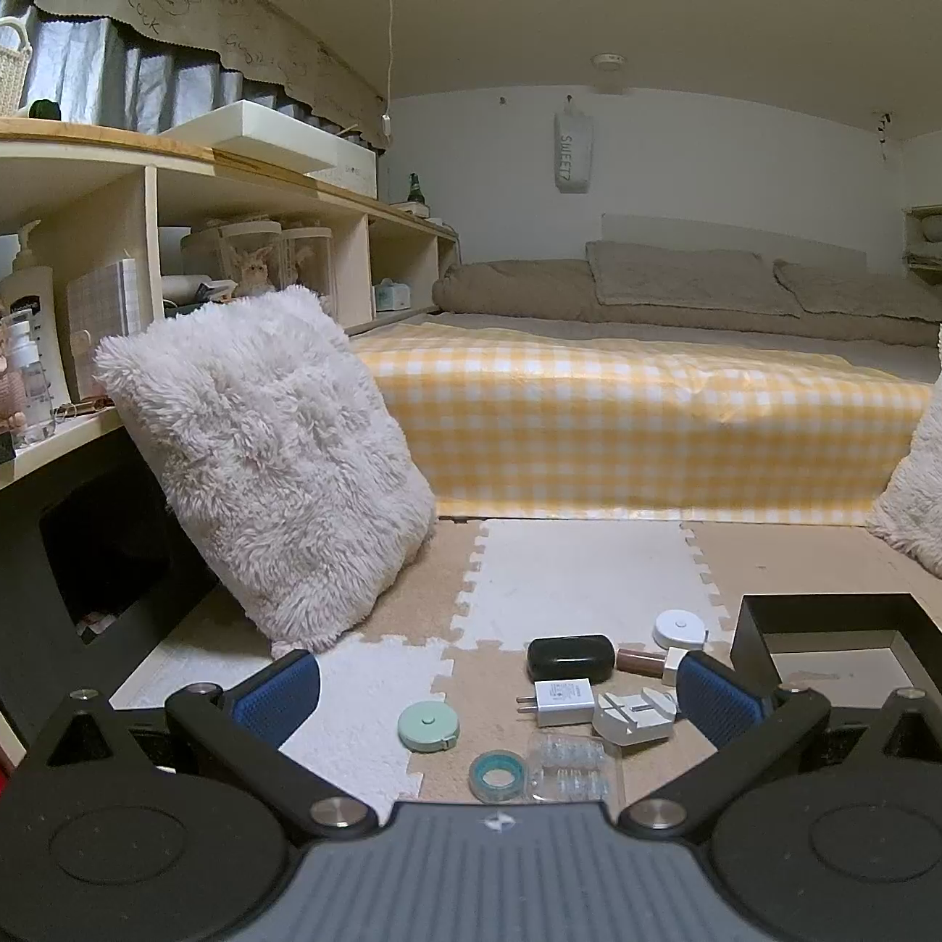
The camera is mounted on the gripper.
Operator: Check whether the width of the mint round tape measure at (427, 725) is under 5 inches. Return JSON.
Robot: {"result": true}
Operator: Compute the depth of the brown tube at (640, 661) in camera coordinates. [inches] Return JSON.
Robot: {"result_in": 18.4}
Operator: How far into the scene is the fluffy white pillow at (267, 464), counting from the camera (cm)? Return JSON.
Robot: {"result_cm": 46.3}
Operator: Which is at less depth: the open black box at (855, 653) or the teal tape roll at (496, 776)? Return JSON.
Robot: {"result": "teal tape roll"}
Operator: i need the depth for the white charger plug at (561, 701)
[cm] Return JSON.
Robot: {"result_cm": 41.7}
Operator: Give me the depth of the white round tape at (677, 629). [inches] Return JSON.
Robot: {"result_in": 19.8}
